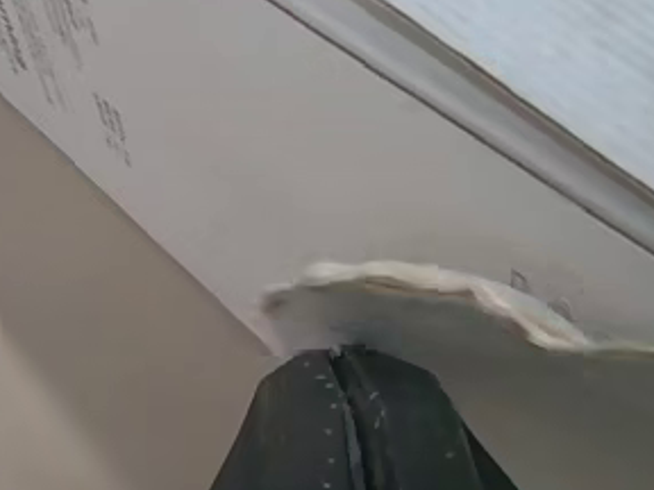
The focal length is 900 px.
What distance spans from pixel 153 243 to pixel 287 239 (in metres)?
0.061

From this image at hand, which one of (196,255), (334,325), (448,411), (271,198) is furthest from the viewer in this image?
(196,255)

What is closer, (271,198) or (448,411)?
(448,411)

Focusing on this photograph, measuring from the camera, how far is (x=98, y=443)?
0.521ft

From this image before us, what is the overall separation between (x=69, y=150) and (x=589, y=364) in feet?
0.473

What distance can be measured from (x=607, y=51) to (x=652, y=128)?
0.012 meters

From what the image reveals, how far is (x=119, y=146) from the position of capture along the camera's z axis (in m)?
0.174

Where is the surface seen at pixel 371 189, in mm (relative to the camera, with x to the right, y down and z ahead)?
(5, -7, 111)

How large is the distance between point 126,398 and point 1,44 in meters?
0.086

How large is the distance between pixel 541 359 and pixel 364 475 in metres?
0.026

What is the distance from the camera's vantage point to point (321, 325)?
0.104 metres

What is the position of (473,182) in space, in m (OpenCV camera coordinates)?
(0.015, -0.007, 0.096)

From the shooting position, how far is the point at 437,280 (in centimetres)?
8.7

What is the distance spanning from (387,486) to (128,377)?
0.354 feet

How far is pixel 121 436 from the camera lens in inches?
6.29

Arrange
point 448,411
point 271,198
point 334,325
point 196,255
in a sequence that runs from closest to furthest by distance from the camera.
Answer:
point 448,411, point 334,325, point 271,198, point 196,255

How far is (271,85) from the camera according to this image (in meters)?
0.118

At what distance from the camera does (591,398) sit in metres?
0.088

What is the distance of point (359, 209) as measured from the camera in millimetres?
115

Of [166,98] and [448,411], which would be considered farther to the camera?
[166,98]

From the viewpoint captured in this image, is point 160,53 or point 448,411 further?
point 160,53

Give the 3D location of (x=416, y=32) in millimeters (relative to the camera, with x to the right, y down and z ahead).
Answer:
(9, -22, 96)

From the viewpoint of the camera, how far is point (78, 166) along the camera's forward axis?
0.206 metres
